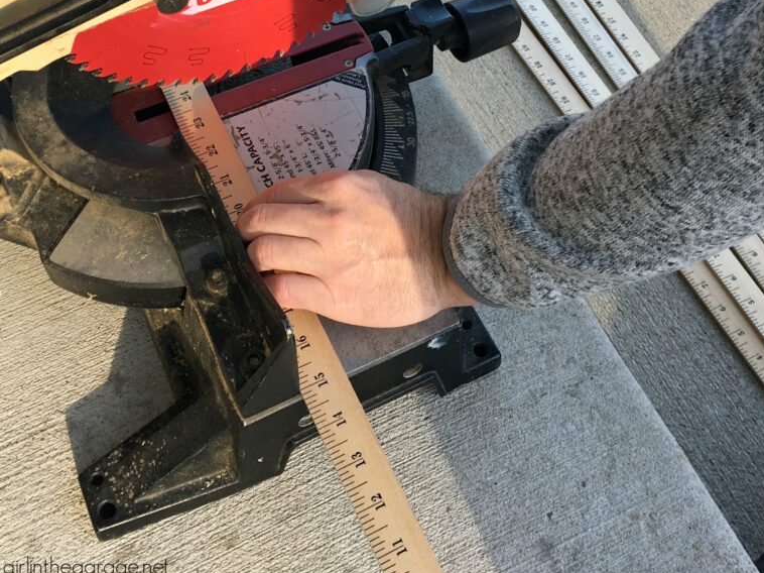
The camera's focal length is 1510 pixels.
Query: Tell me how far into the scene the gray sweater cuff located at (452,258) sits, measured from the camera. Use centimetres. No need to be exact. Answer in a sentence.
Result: The range from the camera to the gray sweater cuff located at (452,258) is 94 centimetres.
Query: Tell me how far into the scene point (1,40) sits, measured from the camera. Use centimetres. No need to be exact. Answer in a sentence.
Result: The range from the camera to point (1,40) is 88 centimetres.
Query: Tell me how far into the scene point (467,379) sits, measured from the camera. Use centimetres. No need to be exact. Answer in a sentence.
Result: The range from the camera to point (467,379) is 108 centimetres.
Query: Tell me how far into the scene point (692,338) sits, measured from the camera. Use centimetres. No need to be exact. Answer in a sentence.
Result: The range from the camera to point (692,338) is 132 centimetres.
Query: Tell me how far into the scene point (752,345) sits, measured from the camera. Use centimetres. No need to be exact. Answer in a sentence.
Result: The range from the camera to point (752,345) is 131 centimetres.
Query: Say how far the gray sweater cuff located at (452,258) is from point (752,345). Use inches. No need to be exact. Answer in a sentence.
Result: The distance separating the gray sweater cuff located at (452,258) and point (752,345) is roughly 18 inches.
